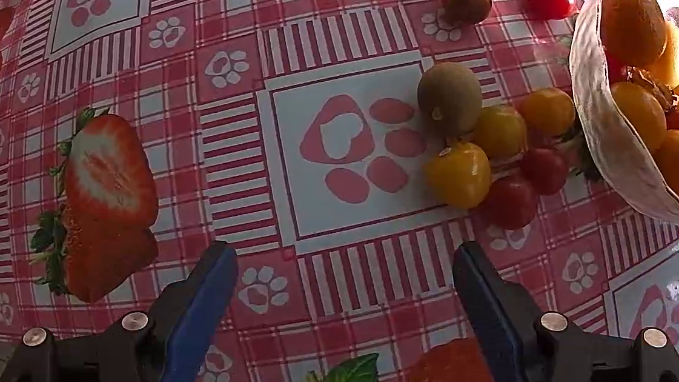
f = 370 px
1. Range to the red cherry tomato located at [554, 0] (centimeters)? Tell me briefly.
Close to 15.3 centimeters.
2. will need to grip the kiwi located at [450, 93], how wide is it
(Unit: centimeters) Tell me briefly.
I'd put it at 2.4 centimeters.
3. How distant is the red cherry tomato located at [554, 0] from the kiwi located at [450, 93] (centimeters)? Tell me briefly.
Around 8.7 centimeters, point to point.
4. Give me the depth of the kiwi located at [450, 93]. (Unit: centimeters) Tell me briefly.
I'd say 13.0 centimeters.
